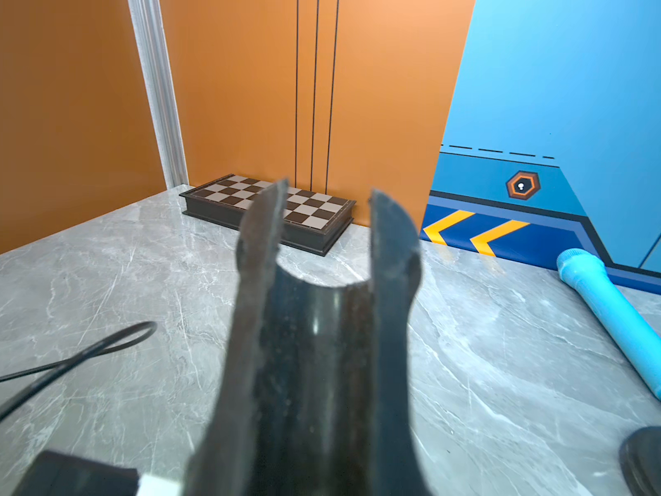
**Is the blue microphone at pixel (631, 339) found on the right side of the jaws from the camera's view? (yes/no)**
yes

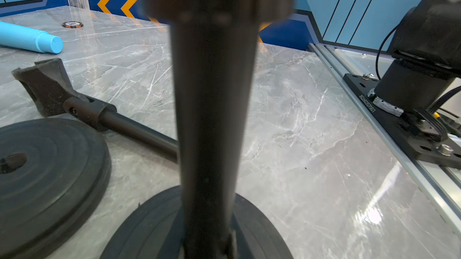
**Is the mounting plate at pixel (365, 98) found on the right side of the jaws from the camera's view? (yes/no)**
yes

